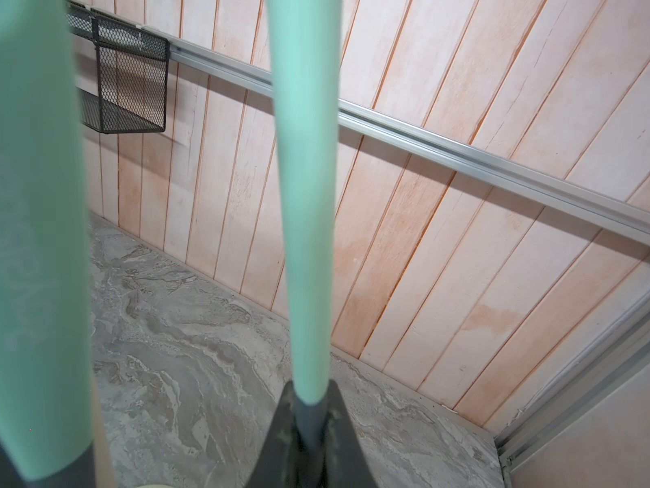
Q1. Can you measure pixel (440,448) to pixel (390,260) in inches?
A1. 11.2 inches

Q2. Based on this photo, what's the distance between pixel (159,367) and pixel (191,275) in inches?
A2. 8.3 inches

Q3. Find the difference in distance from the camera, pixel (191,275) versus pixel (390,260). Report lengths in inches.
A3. 4.3 inches

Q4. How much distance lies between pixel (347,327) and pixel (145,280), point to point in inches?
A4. 16.0 inches

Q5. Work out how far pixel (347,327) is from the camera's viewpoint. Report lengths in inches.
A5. 21.0 inches

